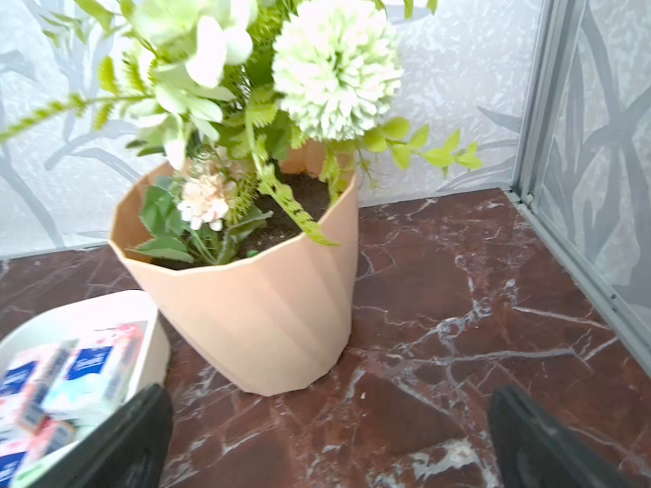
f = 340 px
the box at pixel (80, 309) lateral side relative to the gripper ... left
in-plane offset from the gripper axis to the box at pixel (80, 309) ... 27.5 cm to the left; 17.2 cm down
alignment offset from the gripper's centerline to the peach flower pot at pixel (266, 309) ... 4.4 cm to the left; 7.4 cm down
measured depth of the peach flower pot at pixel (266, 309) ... 22.9 cm
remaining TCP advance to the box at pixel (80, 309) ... 21.6 cm
